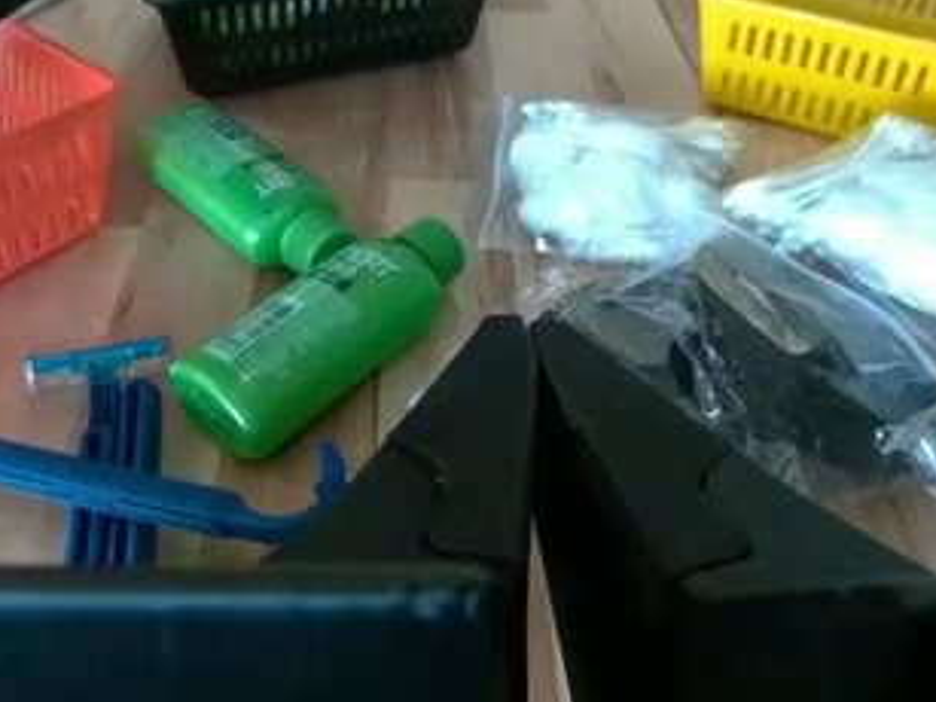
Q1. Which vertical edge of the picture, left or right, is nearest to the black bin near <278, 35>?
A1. left

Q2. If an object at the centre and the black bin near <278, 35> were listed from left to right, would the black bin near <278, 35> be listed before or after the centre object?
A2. before

